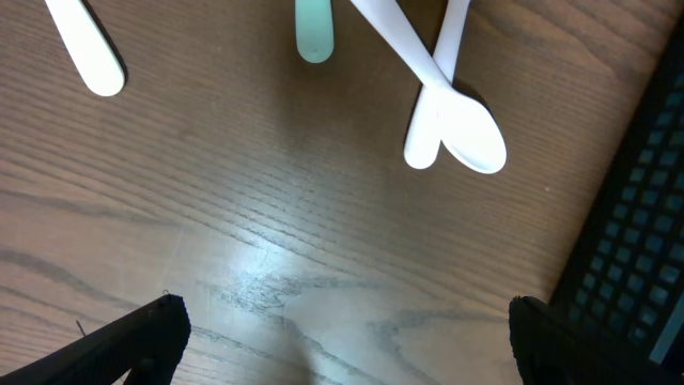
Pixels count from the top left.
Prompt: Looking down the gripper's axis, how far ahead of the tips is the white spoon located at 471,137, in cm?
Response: 13.9cm.

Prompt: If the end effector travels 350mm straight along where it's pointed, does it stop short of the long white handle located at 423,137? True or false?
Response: False.

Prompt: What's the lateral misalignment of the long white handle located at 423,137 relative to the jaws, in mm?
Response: 51mm to the right.

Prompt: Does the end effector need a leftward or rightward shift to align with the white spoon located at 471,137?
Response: Right.

